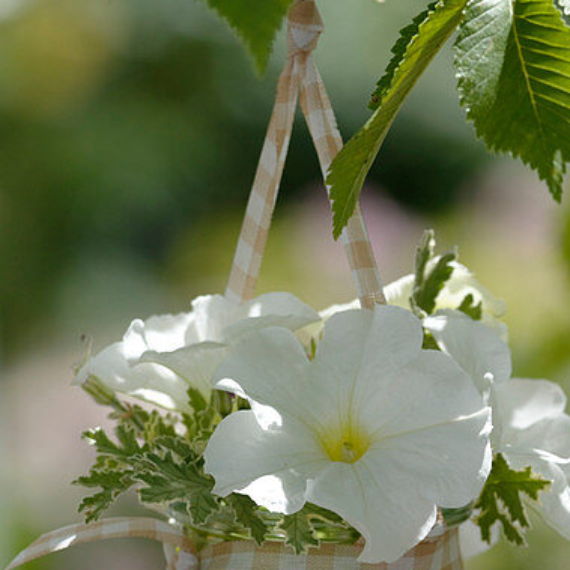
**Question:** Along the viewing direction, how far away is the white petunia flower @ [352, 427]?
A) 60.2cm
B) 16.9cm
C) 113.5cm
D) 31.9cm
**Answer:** A

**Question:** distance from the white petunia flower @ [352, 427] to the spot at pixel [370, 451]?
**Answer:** 0.8cm

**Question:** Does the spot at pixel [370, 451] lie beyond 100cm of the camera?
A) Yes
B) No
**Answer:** B

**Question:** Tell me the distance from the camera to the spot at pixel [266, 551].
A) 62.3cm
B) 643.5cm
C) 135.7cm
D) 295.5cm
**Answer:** A

